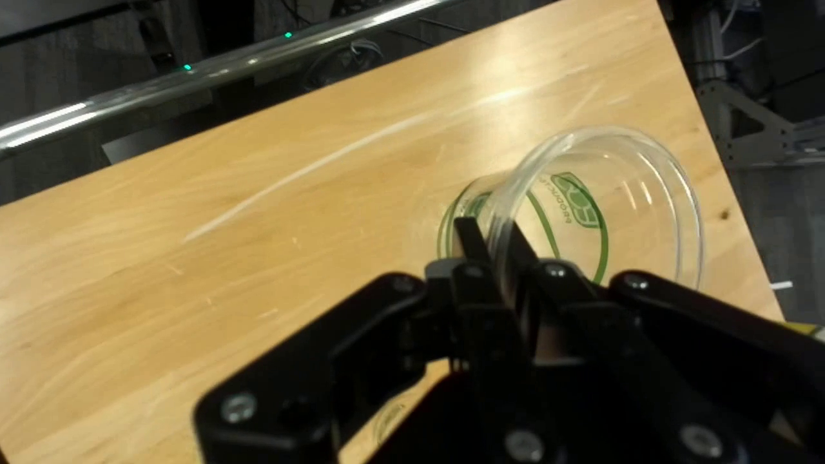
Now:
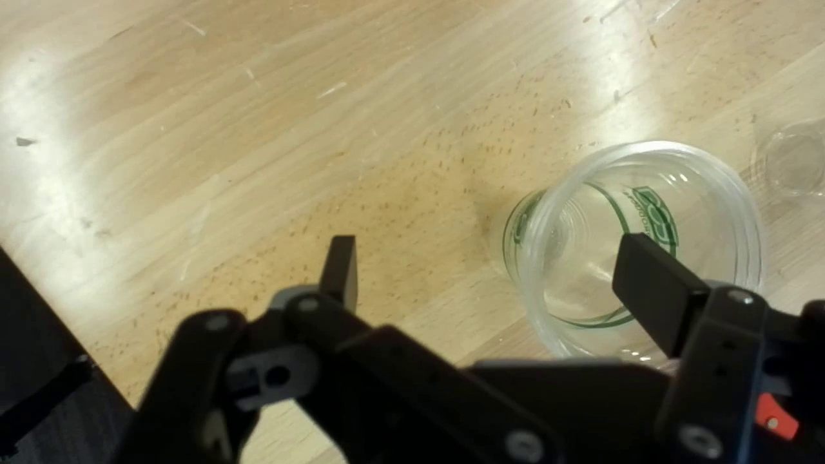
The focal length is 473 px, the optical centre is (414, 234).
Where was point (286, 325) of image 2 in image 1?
on the gripper
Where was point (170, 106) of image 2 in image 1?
[145, 322]
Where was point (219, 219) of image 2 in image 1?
[168, 406]
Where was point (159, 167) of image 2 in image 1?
[129, 366]
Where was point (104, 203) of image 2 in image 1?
[80, 393]
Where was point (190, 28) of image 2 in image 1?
[170, 269]
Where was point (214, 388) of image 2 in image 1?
on the gripper
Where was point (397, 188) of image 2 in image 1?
hidden
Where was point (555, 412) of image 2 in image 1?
on the gripper
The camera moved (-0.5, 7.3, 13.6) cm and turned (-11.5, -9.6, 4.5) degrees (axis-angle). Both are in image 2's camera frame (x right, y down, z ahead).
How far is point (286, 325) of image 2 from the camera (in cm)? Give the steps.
Match in image 1: it moves with the camera, so can't triangulate
Depth ≈ 10.7 cm
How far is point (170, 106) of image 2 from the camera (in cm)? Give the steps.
Match in image 1: (145, 322)
Lens distortion: small
Corrected for the turn = (145, 322) rotated by (11.5, 9.6, -4.5) degrees = (249, 239)
Shift in y = 239 - 106 = 133 px
Pixels from centre = 239 - 234 = 5 px
Depth = (focal length × move down - pixels from centre × move ahead) / shift = (473 × 7.3 - 5 × 13.6) / 133 = (3452.9 - 68) / 133 = 3384.9 / 133 = 25.5 cm
